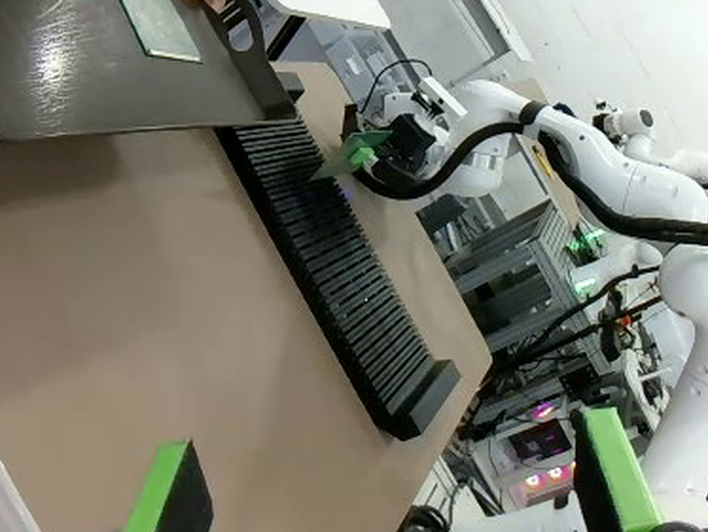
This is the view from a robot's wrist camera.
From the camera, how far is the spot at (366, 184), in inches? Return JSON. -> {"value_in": 38.9}
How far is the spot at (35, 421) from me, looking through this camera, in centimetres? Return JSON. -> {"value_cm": 44.0}
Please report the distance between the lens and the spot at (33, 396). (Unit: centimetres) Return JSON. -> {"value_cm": 44.8}
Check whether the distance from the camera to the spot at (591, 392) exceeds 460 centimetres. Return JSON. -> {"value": false}
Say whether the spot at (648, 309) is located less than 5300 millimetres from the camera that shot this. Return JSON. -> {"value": true}
